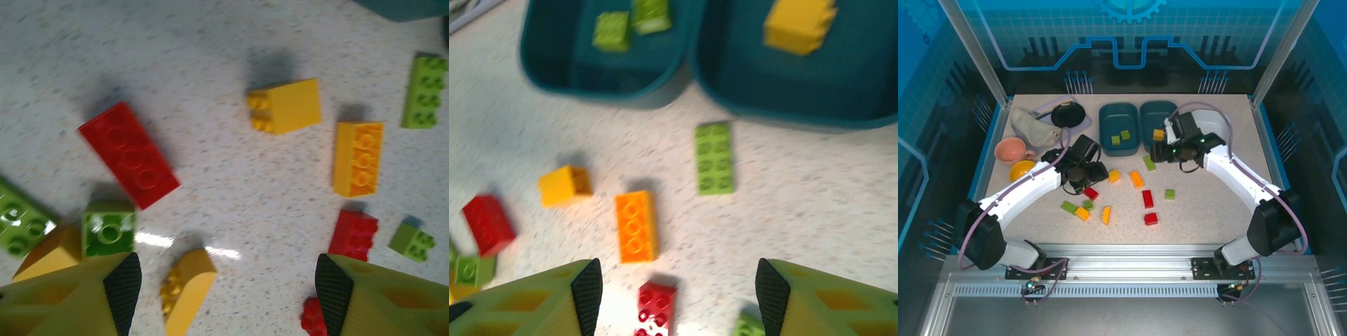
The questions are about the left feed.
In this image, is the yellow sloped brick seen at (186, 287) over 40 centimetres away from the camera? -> no
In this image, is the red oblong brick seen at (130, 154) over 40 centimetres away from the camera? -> no
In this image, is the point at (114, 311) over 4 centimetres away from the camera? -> yes
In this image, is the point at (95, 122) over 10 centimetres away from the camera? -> yes
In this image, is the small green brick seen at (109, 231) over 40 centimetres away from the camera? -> no
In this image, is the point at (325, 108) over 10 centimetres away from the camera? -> yes
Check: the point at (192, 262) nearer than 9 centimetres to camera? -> no
